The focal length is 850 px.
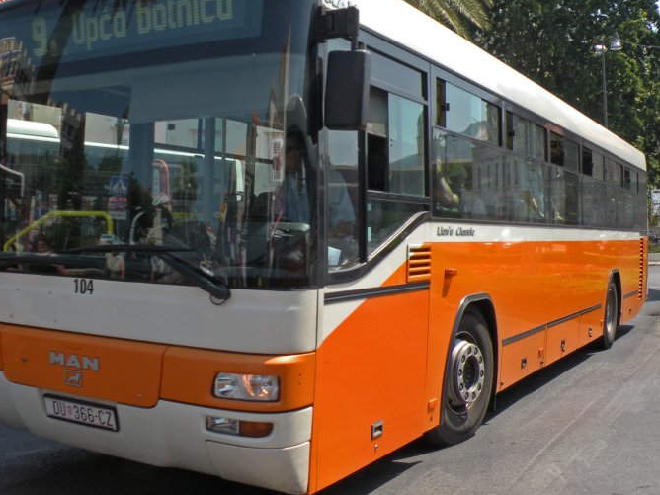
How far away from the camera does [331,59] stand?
418 cm

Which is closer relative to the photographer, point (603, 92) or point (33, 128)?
point (33, 128)

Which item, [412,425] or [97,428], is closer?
[97,428]

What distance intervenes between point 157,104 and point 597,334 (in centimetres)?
803

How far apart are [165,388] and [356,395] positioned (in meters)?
1.04

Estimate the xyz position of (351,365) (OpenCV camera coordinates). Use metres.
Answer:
(0.11, 0.62, 4.58)

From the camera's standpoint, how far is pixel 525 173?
790 centimetres

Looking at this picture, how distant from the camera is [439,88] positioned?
5.98 metres

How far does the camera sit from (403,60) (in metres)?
5.41

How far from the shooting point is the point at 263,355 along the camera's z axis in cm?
409

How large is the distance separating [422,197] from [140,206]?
1.97 m

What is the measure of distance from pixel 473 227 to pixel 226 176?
275 centimetres

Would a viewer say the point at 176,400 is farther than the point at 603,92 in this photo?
No

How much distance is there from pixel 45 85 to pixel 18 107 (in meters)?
0.24

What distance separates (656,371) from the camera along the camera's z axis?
32.8 ft

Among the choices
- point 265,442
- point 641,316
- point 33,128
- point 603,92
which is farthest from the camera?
point 603,92

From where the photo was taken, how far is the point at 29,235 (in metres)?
4.85

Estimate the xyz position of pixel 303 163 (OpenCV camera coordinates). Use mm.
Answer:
(-131, -418, 4209)

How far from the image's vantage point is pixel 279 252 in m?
4.15

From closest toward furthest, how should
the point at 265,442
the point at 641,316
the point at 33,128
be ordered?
1. the point at 265,442
2. the point at 33,128
3. the point at 641,316

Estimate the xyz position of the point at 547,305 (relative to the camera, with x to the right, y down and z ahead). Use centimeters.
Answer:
(210, 56, 841)

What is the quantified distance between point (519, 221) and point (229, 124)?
3.98 meters

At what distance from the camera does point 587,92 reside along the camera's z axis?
35.4 meters
